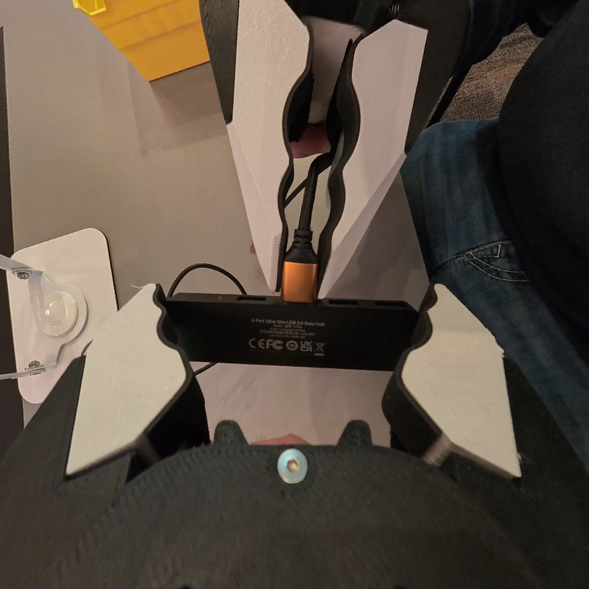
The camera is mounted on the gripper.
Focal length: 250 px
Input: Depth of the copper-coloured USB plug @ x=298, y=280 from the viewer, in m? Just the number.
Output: 0.100
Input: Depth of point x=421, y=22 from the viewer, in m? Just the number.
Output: 0.087
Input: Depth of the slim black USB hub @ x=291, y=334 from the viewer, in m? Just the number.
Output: 0.107
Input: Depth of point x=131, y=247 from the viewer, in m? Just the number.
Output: 0.352
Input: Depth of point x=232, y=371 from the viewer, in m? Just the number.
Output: 0.316
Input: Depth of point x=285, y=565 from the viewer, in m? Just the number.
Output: 0.038
